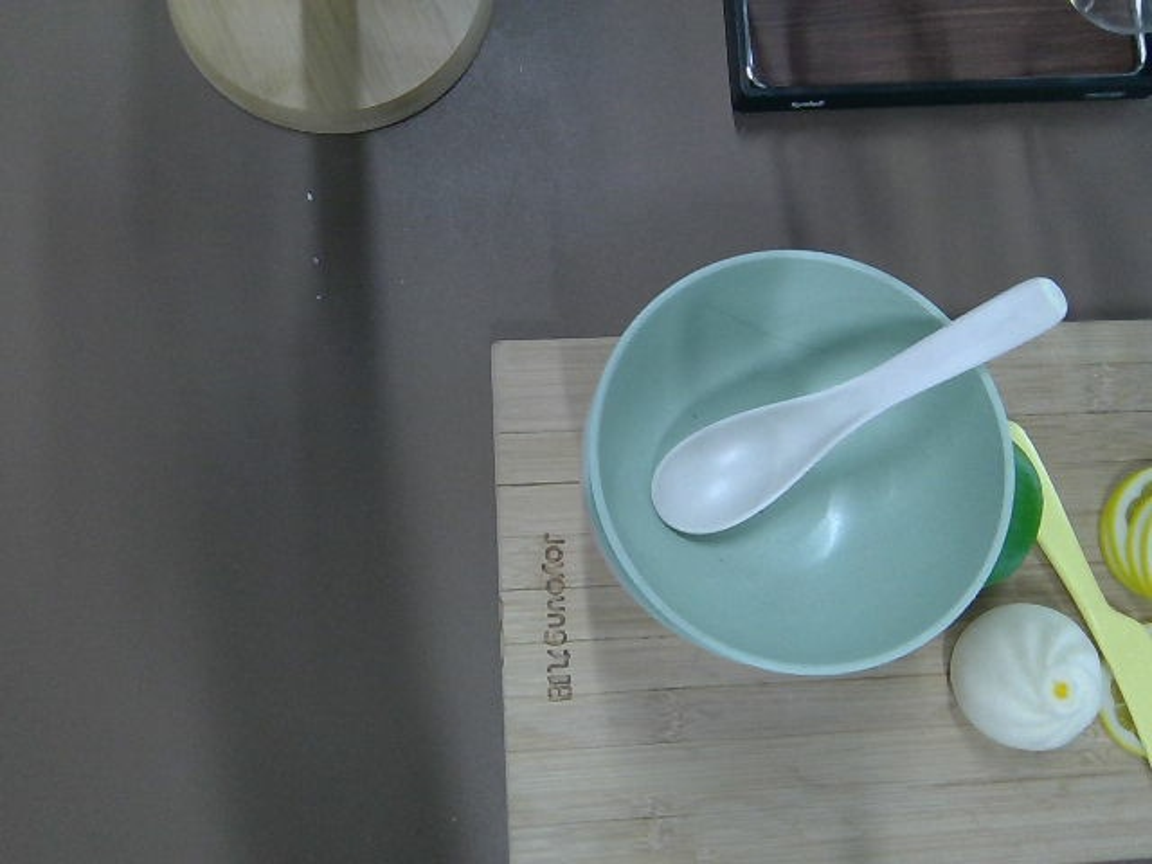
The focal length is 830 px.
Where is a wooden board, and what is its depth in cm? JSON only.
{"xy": [306, 63], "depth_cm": 37.2}
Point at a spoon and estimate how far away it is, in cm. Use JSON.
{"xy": [733, 467], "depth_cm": 29.9}
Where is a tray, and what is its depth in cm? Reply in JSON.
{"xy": [801, 54], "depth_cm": 39.2}
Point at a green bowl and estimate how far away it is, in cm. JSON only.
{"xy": [834, 584], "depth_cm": 29.3}
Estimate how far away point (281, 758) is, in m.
0.35
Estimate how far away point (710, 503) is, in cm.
29.9
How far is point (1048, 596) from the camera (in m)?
0.37
